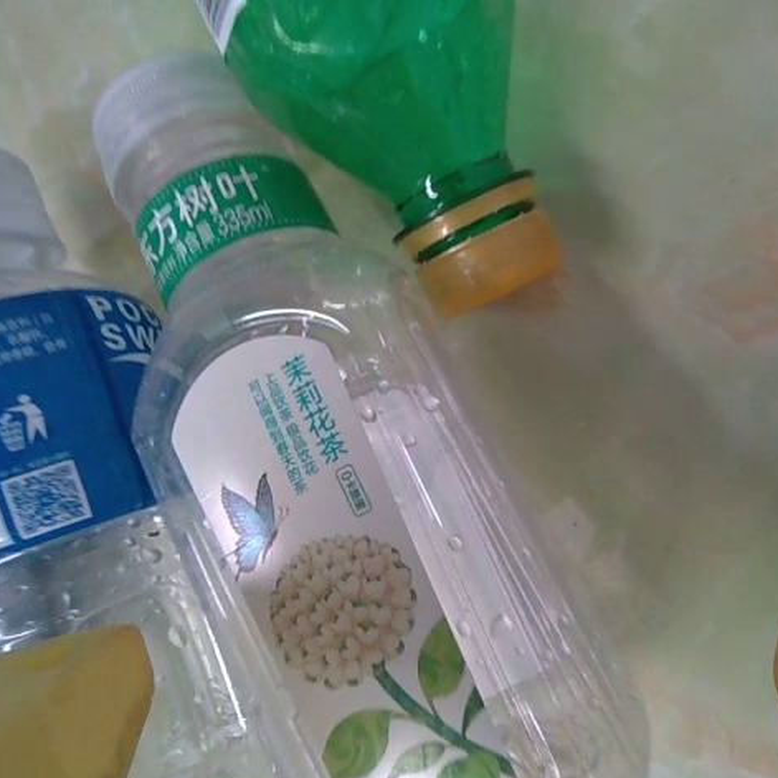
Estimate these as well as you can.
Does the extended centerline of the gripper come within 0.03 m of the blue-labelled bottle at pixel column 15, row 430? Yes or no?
no
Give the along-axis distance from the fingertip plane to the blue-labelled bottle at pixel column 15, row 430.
0.032 m
